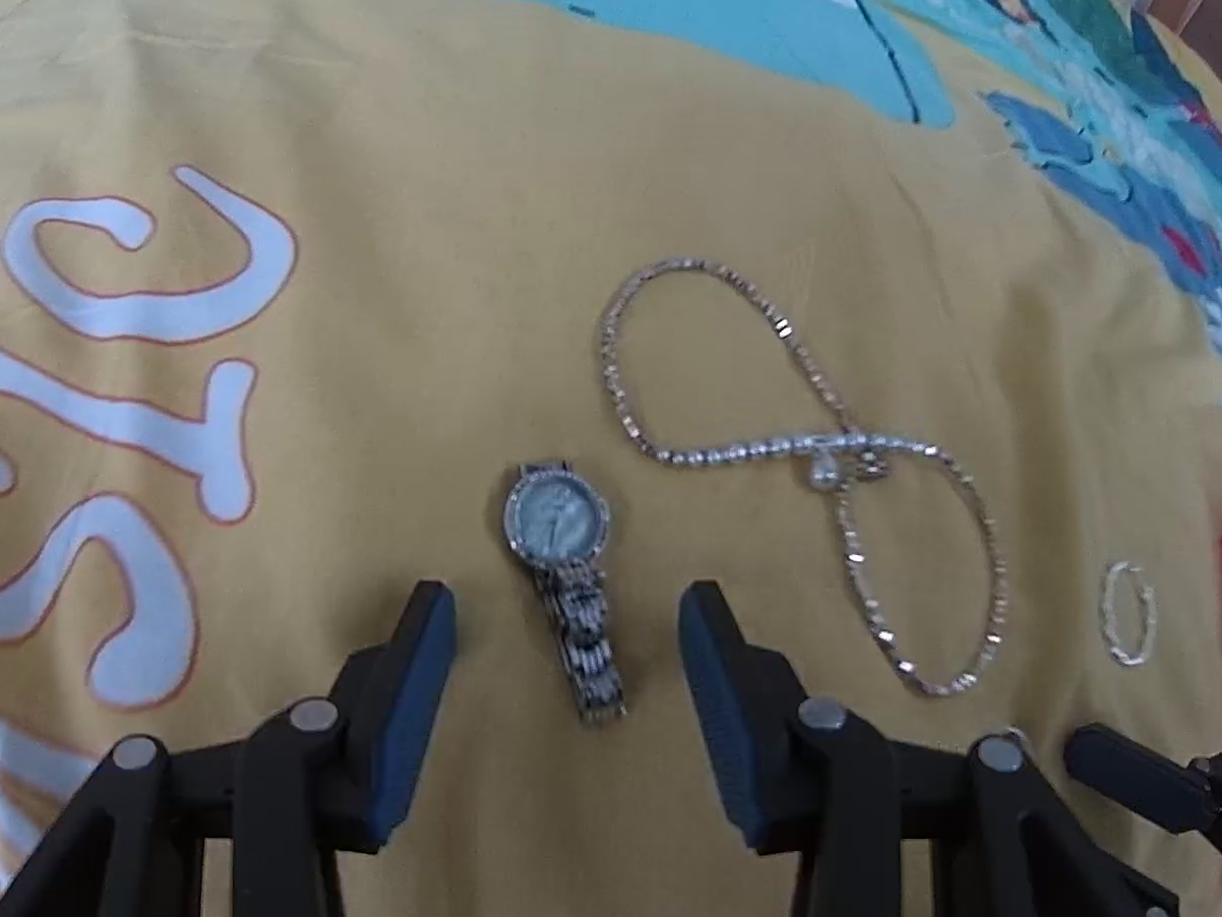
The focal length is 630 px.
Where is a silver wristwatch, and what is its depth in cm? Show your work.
Location: (567, 573)
Edge pixels: (551, 463), (569, 687)
Span in pixels = sqrt((569 - 551)**2 + (687 - 463)**2) = 225 px
True span ~ 4.8 cm
Depth = focal length * true span / span in pixels = 630 * 4.8 / 225 = 13.4 cm
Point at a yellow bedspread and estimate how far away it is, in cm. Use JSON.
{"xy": [476, 177], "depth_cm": 17.3}
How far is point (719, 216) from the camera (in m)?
0.18
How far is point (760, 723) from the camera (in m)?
0.08
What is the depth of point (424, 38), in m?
0.20
